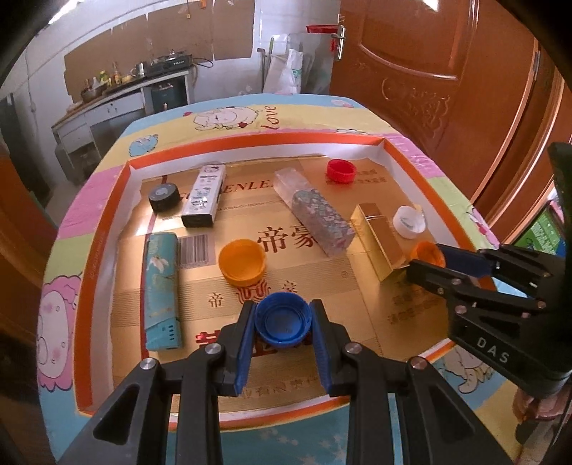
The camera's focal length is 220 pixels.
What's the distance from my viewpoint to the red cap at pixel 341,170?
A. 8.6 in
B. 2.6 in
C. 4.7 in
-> A
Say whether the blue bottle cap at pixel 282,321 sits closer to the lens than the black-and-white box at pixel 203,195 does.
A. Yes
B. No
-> A
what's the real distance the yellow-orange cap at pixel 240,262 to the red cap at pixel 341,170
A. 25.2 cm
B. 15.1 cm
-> B
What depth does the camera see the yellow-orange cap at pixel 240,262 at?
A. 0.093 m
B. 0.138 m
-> B
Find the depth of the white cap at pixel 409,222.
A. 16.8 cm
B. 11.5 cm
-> A
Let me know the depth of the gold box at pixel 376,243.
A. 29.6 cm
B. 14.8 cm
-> B
